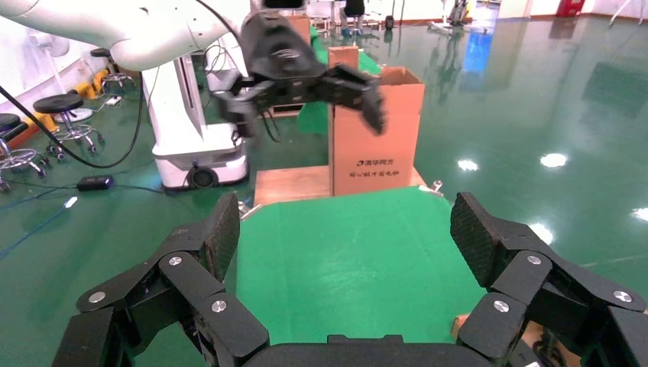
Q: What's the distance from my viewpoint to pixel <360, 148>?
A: 4.9 ft.
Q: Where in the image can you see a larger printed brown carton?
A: <376, 159>
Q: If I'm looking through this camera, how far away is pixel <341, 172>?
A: 5.1 ft.
